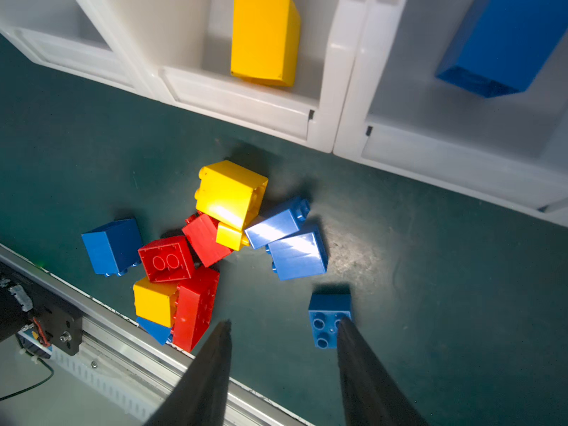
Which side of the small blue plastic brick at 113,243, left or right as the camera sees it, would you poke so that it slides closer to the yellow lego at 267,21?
left
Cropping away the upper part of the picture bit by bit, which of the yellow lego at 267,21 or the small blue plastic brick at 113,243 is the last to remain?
the small blue plastic brick
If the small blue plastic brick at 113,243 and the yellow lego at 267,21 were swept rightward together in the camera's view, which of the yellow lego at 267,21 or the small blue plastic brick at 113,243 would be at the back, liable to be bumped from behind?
the small blue plastic brick
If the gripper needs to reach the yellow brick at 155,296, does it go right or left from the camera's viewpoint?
left
